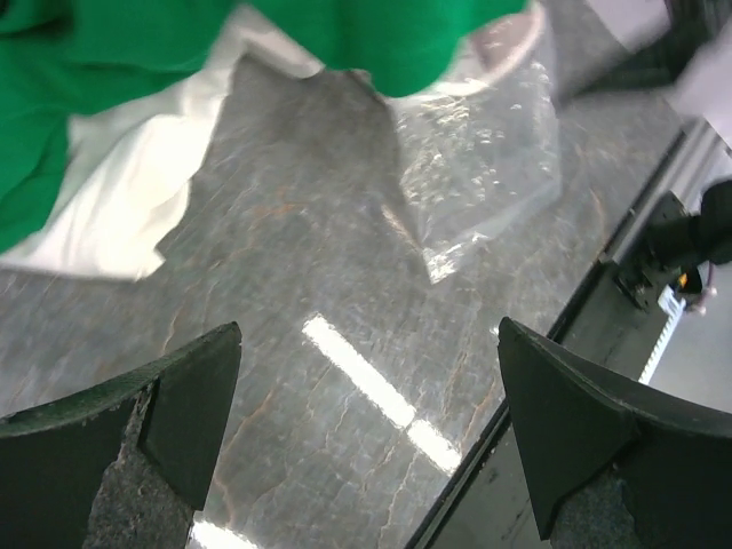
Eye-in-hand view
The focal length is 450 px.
Question: What's the 3D distance the bag seen at (480, 160) to point (219, 340)?
[A] 95.8 cm
[B] 23.0 cm
[C] 47.0 cm
[D] 195.2 cm
Answer: [C]

Question: How far does point (174, 201) lie from the point of view of this shot?
[A] 37.7 cm
[B] 144.2 cm
[C] 282.1 cm
[D] 73.7 cm
Answer: [A]

Question: Is point (246, 335) more distant from the camera than 53 cm?
[A] No
[B] Yes
Answer: [A]

